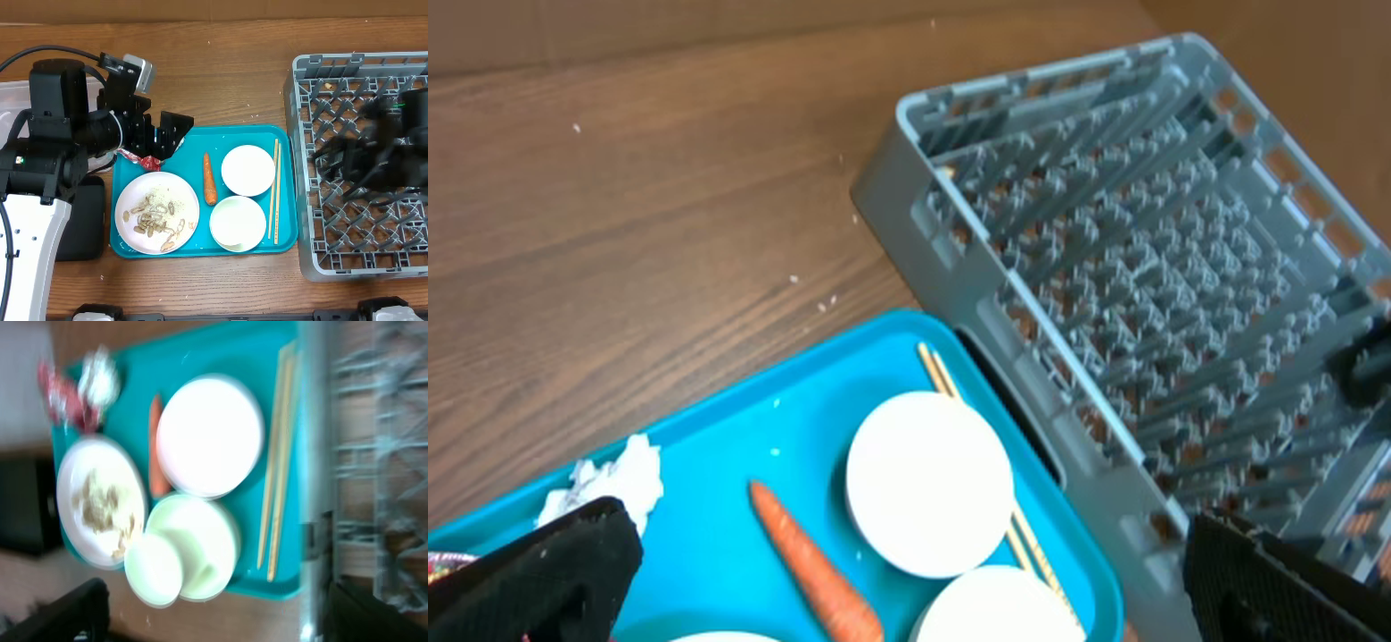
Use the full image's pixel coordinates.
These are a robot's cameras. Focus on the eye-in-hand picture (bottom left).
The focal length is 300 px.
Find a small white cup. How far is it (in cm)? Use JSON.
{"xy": [152, 569], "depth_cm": 30.9}
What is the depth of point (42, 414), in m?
0.52
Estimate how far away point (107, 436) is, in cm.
44.3
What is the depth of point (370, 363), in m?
0.26
